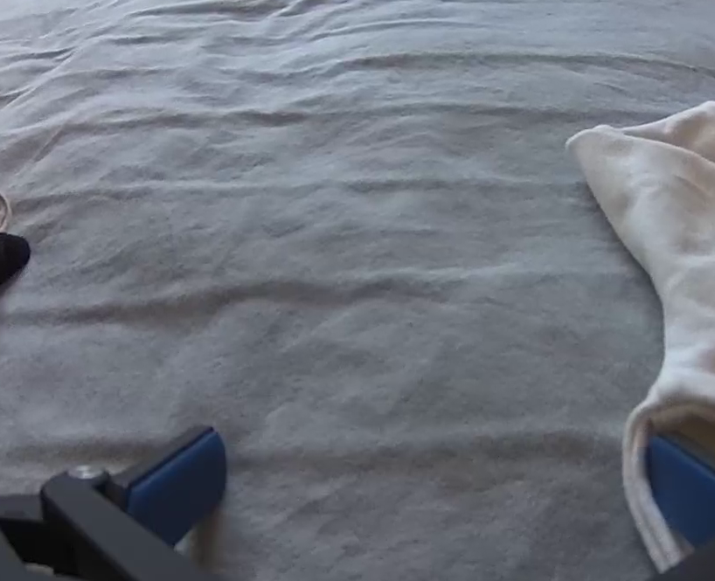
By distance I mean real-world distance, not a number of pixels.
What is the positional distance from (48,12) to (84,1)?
0.104 ft

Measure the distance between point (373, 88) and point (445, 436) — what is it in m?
0.20

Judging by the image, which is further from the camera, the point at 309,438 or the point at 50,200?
the point at 50,200

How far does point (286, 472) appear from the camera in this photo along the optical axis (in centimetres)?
15.0

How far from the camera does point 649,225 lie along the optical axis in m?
0.19

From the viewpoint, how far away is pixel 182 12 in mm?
415

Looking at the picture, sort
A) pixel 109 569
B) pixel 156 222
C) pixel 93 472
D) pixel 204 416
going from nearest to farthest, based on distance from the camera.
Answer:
1. pixel 109 569
2. pixel 93 472
3. pixel 204 416
4. pixel 156 222

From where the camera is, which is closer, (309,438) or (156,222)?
(309,438)

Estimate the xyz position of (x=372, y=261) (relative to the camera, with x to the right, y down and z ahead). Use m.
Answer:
(0.005, -0.009, 0.206)

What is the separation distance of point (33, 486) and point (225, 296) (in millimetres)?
81

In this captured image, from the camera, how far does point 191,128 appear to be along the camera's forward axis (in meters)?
0.28

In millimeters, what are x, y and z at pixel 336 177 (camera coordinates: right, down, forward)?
(-8, -42, 245)

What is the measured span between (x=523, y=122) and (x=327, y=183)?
0.10m

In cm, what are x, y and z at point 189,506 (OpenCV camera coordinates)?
(-3.4, 4.2, 12.1)

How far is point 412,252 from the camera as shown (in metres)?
0.21

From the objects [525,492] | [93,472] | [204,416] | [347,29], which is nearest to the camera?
[93,472]

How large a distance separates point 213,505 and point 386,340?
0.07 m

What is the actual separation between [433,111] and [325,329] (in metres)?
0.14

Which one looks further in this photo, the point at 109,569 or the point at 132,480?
the point at 132,480

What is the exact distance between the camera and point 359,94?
0.30 meters

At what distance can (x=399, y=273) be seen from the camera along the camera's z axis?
20.2 cm

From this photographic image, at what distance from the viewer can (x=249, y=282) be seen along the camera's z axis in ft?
0.66

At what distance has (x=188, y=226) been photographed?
0.22 m
